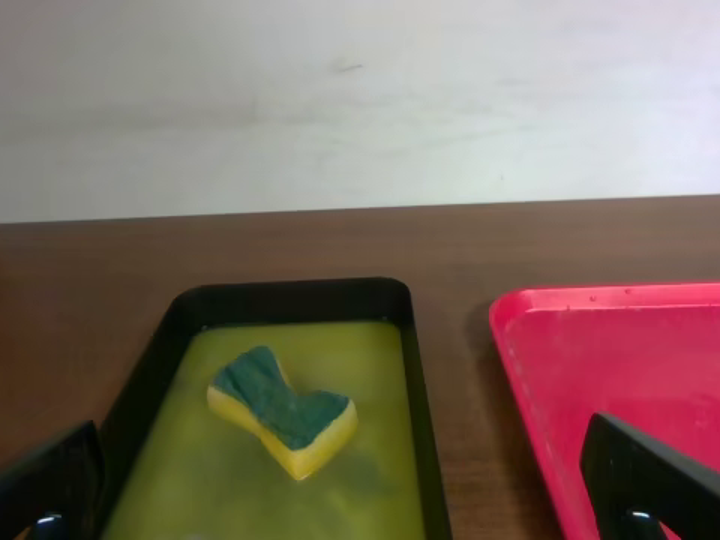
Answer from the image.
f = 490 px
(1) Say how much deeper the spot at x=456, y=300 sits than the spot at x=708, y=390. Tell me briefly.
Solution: It's 10.7 cm deeper.
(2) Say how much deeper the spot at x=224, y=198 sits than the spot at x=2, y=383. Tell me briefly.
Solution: It's 26.7 cm deeper.
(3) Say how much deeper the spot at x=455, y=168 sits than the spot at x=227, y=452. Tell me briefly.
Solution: It's 30.9 cm deeper.
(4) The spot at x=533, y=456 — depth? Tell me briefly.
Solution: 28.9 cm.
